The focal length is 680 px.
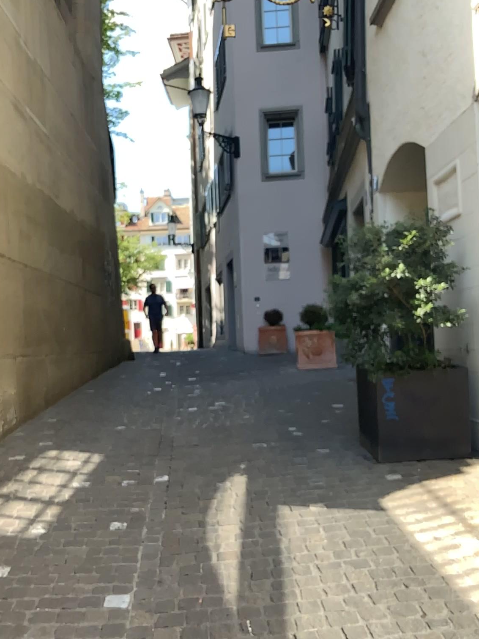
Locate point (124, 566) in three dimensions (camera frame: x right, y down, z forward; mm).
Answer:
(-529, 1141, 3114)

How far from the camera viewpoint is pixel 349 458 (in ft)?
15.0

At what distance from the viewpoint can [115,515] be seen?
12.3 ft

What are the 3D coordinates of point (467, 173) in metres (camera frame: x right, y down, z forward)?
(1.57, -1.01, 4.77)

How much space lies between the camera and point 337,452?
4745mm

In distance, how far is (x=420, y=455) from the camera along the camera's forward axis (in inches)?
179

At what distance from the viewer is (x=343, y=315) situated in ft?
15.9

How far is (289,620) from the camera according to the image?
256 centimetres

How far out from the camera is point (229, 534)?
11.3ft

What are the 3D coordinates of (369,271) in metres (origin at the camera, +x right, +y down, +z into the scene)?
(0.89, -0.33, 4.71)

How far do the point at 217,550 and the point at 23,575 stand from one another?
2.94ft

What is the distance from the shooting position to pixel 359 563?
9.85ft

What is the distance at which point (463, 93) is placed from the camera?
4824 mm

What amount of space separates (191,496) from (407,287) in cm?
192

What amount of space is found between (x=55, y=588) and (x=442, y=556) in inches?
66.6
